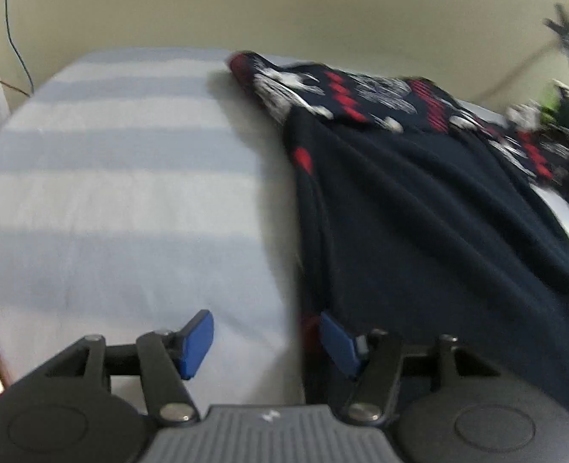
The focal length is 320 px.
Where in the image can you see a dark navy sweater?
(433, 215)

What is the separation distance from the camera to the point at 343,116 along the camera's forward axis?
0.899 feet

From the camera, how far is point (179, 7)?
32.0 centimetres

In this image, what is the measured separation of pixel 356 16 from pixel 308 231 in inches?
14.72

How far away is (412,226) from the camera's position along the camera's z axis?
0.20 metres

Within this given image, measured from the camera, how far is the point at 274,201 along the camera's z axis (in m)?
0.22

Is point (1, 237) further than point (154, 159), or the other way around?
point (154, 159)

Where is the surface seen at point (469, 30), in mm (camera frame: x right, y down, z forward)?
(327, -350, 400)

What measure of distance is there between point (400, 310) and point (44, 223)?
22.6 cm

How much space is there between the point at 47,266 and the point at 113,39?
351 millimetres

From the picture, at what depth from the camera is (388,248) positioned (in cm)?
19.2

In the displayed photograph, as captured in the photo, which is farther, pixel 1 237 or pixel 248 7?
pixel 248 7

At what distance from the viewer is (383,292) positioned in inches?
6.57

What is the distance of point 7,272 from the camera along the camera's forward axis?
137 mm

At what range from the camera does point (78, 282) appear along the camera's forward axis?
5.85 inches

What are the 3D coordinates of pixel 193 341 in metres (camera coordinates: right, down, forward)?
(-0.032, 0.039, 0.105)

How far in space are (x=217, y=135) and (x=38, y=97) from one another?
22.9cm

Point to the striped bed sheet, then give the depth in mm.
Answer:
(113, 206), 187 mm

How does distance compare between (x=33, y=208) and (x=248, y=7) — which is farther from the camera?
(x=248, y=7)
